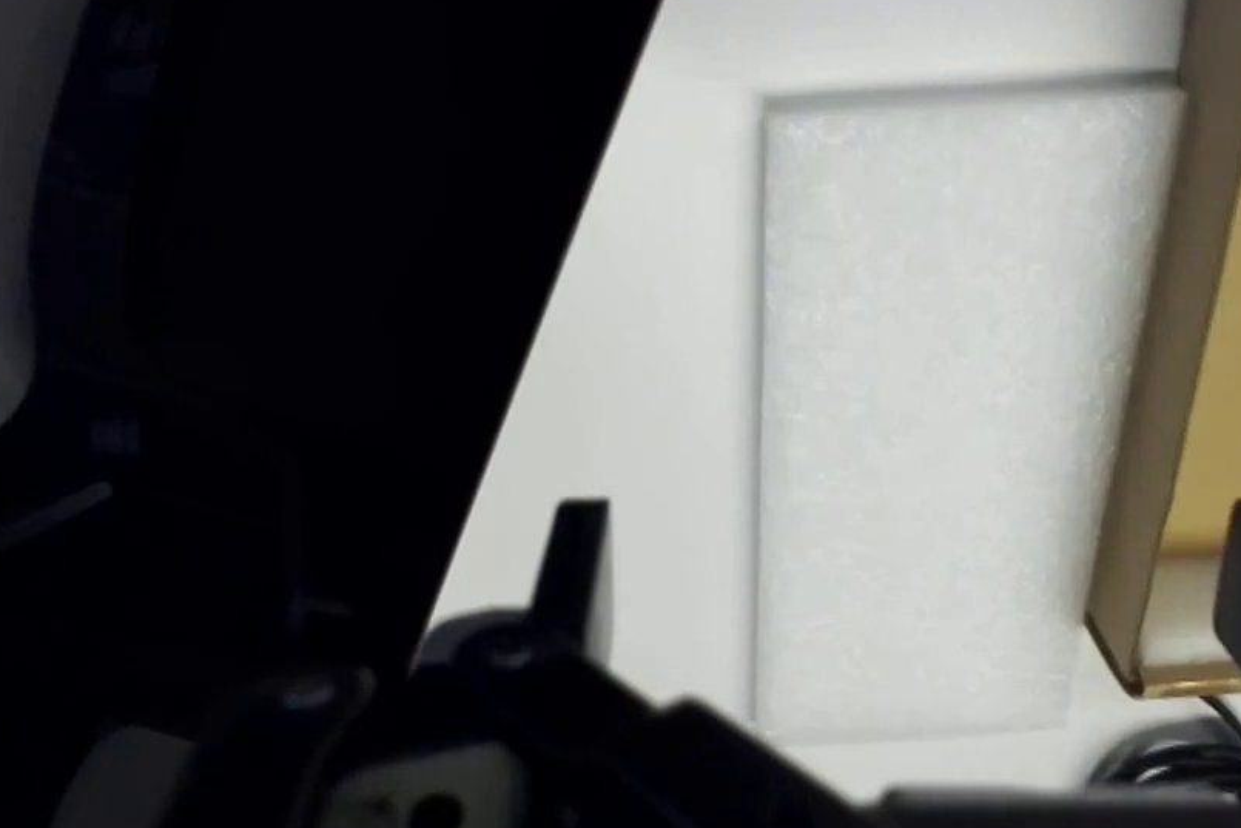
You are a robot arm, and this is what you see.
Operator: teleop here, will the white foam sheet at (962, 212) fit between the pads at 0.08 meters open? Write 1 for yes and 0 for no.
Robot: 0
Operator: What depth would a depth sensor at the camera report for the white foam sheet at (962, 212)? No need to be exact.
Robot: about 0.33 meters
